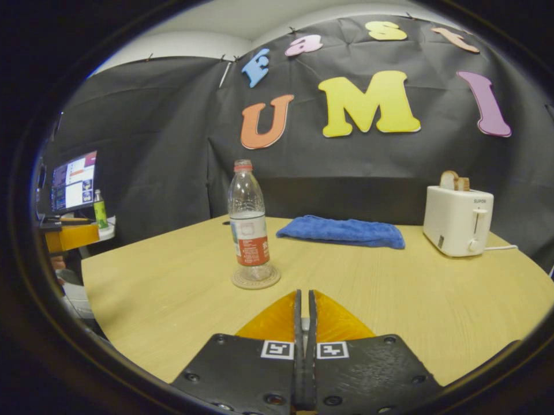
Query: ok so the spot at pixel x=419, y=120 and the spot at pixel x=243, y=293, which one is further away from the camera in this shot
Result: spot at pixel x=419, y=120
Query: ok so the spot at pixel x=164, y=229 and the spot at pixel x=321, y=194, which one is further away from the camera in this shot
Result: spot at pixel x=164, y=229
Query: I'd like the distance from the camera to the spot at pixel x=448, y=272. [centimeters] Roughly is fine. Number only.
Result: 21
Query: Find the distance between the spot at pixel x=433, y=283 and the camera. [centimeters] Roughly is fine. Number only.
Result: 19
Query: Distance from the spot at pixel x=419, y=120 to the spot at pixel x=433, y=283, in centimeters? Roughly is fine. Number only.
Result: 55
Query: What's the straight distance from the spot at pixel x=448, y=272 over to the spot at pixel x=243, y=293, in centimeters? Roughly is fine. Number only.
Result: 37
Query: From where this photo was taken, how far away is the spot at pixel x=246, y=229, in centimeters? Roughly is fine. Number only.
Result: 28
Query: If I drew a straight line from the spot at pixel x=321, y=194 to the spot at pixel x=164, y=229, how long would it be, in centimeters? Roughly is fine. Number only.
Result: 97
